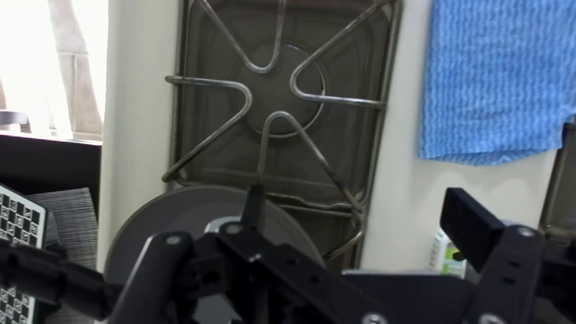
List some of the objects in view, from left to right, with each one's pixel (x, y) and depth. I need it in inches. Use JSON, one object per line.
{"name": "black white checkered board", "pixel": [23, 221], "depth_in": 20.4}
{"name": "dark gray round pan", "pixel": [190, 209], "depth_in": 12.3}
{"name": "metal stove burner grate", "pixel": [357, 208], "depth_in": 12.5}
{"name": "blue cloth", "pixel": [500, 83], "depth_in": 12.3}

